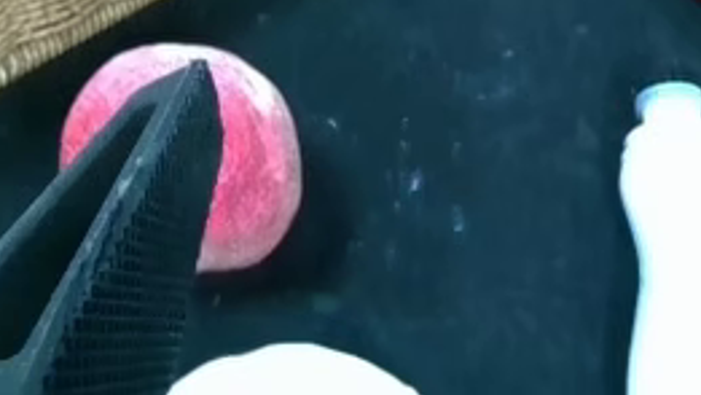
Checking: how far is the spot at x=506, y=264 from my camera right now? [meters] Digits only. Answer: 0.299
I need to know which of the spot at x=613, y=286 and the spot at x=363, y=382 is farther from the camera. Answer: spot at x=613, y=286
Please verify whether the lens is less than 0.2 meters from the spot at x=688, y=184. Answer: no
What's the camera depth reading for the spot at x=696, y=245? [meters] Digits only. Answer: 0.279
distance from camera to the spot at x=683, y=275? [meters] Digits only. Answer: 0.275
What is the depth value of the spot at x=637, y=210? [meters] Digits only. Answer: 0.293
